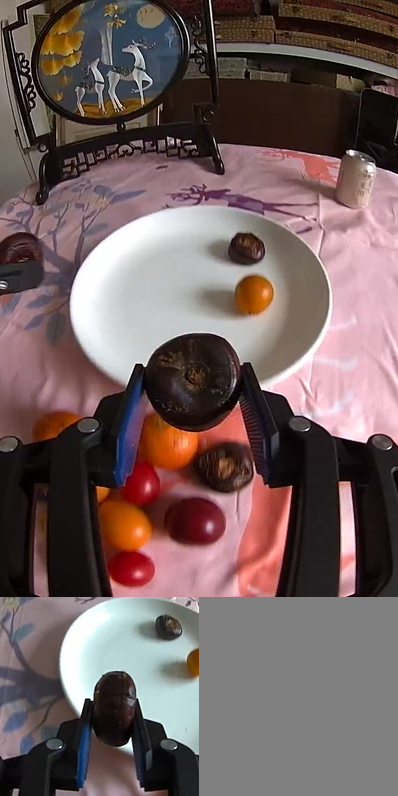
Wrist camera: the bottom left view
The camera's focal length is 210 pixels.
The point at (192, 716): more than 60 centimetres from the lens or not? No.
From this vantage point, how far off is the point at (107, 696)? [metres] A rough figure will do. 0.10 metres.
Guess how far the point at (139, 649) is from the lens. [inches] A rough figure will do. 11 inches.
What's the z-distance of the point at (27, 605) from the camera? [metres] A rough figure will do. 0.33 metres.
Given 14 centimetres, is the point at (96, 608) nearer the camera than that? No.
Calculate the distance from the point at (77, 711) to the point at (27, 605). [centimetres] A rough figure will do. 23 centimetres.
